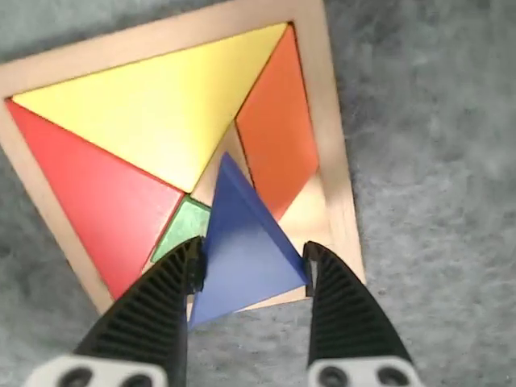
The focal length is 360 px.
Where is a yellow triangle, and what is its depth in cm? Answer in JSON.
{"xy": [161, 113], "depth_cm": 13.2}
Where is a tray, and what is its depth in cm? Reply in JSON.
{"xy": [335, 161], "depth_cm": 13.9}
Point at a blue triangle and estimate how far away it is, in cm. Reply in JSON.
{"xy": [242, 249], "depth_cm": 11.7}
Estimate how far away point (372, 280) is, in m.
0.170
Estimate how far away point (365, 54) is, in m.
0.128
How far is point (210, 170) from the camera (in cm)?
14.0
